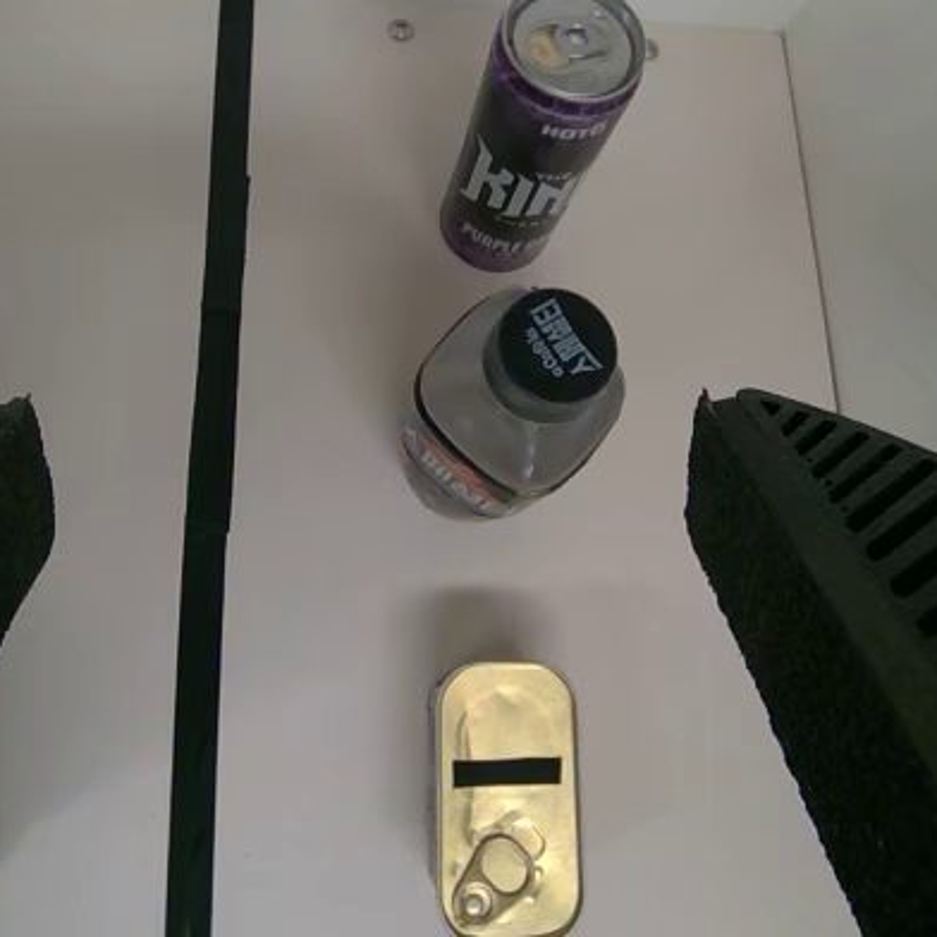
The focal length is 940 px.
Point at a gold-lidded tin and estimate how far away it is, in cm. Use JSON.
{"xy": [507, 794], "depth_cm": 36.0}
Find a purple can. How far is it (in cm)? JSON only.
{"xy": [541, 125], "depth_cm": 34.9}
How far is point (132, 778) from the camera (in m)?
0.383
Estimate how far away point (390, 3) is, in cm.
51.6
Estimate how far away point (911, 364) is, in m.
0.431
